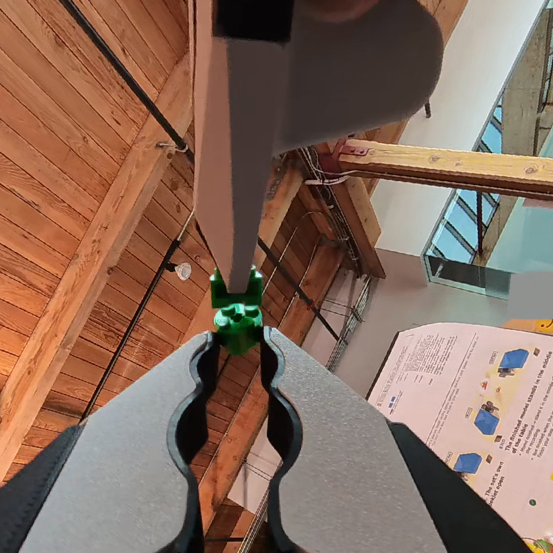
Query: Order the spot at (84, 171) and the spot at (493, 503) by distance to the camera: which is closest? Return JSON.
Result: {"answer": "spot at (493, 503)"}
Query: From the spot at (493, 503), how far is the spot at (72, 511) in m? Return JSON.
Result: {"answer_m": 0.53}
Query: I want the one farther from the camera, the spot at (358, 385) or the spot at (15, 413). Return JSON.
Result: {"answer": "spot at (358, 385)"}
Query: Checking: how far is the spot at (72, 511) from my camera right now in m? Return JSON.
Result: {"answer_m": 0.07}
Query: What distance is there between the spot at (98, 222) and the spot at (15, 413) in m? Return JSON.
Result: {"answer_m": 1.20}
Query: i need the depth for the spot at (233, 169)
In m, please. Return JSON.
Result: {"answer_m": 0.11}
Query: Range to the spot at (98, 222) in m? Return JSON.
Result: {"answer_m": 2.82}
